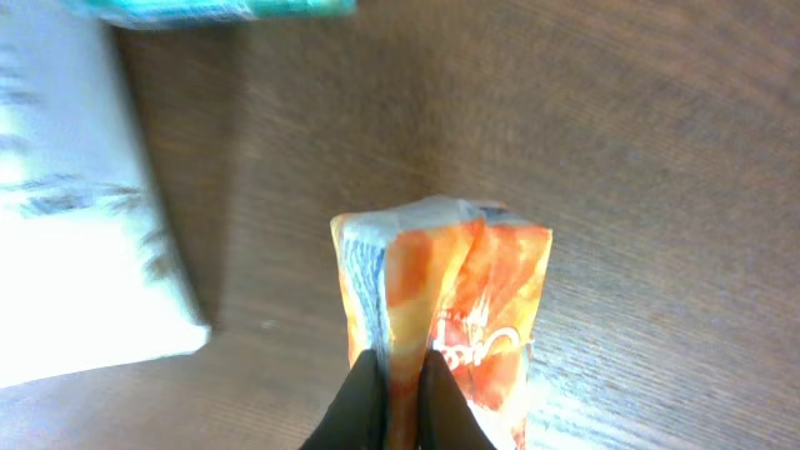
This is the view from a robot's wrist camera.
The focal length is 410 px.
How do I get my jaws over to the green packet? Need all three directions.
A: left 66 mm, up 77 mm and forward 58 mm
B: left 66 mm, down 77 mm and forward 58 mm
C: right 66 mm, down 77 mm and forward 58 mm
D: right 66 mm, up 77 mm and forward 58 mm
-> A: left 66 mm, up 77 mm and forward 58 mm
